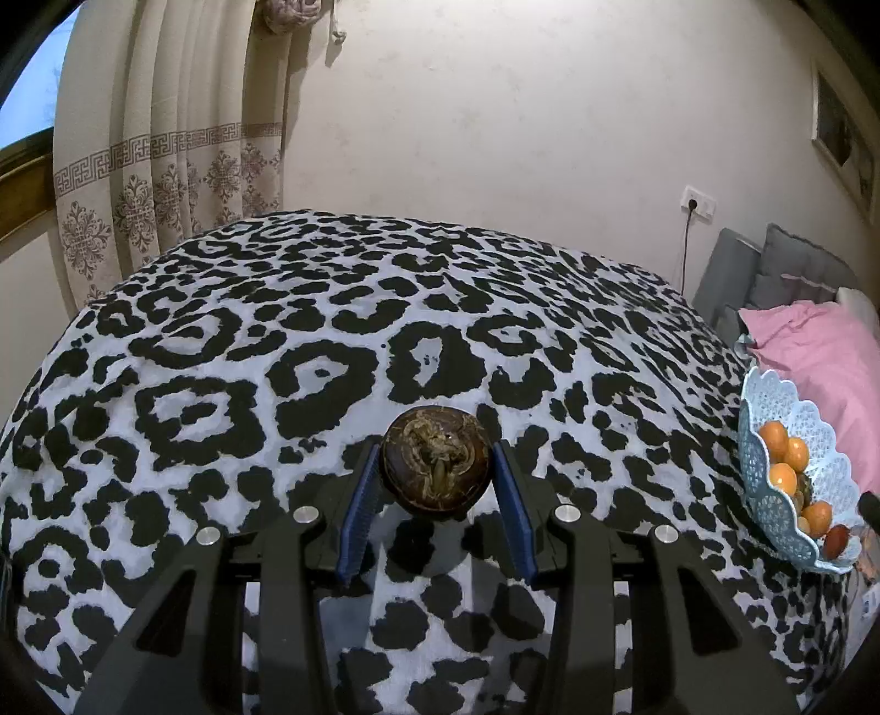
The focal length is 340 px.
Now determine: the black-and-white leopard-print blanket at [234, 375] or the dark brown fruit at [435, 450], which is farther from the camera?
black-and-white leopard-print blanket
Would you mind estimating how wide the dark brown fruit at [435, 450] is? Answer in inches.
1.4
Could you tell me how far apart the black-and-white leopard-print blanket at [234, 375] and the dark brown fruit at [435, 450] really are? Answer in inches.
6.0
